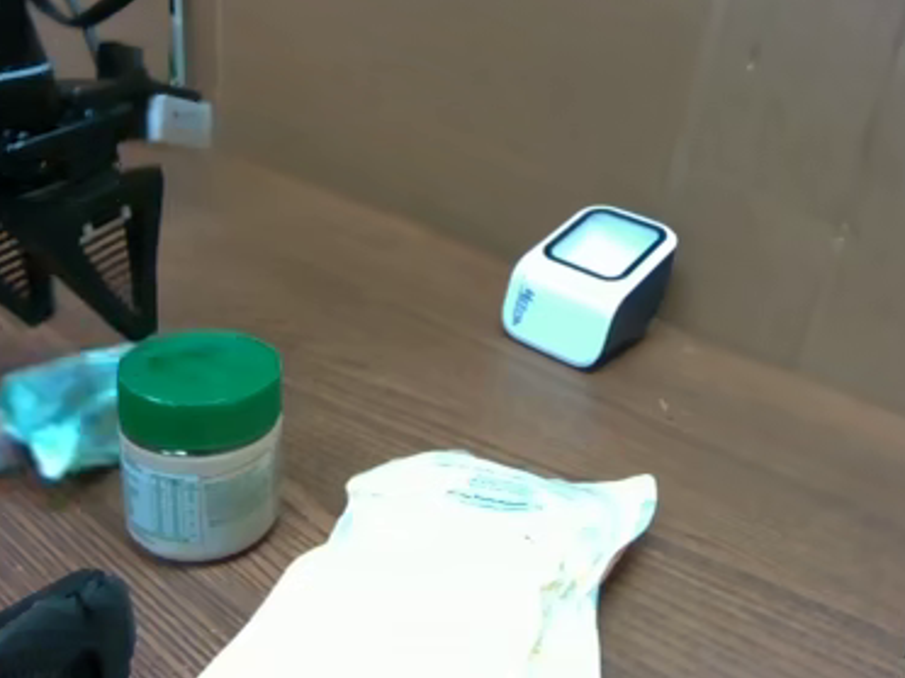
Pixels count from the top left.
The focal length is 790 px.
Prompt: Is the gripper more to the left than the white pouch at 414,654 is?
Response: No

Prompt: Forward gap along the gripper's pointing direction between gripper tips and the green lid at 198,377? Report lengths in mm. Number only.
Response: 216

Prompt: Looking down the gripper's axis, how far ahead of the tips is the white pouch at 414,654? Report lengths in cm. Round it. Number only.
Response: 14

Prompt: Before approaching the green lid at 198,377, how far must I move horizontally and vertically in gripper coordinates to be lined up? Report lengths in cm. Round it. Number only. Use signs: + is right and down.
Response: (-14, 9)

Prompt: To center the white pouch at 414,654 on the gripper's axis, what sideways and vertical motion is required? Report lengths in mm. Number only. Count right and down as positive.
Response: (-47, 160)

